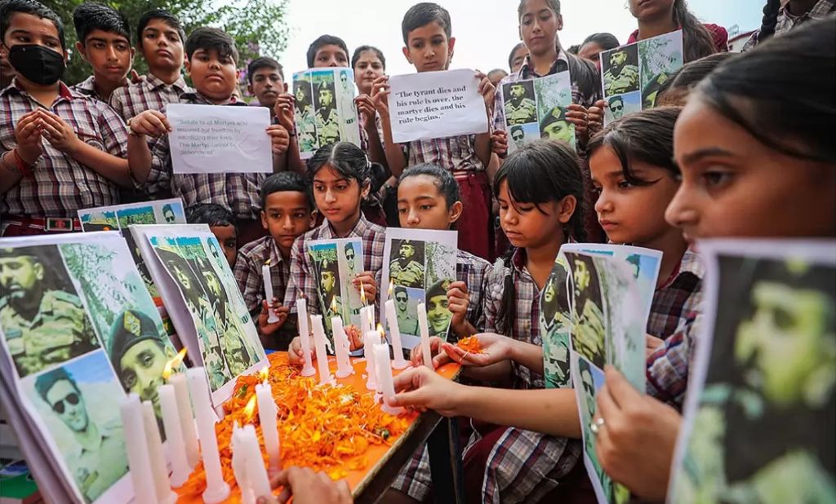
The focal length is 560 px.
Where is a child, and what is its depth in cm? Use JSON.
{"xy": [447, 150], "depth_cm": 186.1}
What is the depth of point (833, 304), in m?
0.45
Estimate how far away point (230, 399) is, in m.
0.90
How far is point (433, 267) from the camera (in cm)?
120.5
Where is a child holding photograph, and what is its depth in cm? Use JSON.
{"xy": [340, 222], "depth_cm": 162.3}
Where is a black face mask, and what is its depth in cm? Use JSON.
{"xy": [37, 64], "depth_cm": 153.8}
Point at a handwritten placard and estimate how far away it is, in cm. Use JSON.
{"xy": [219, 139], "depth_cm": 159.1}
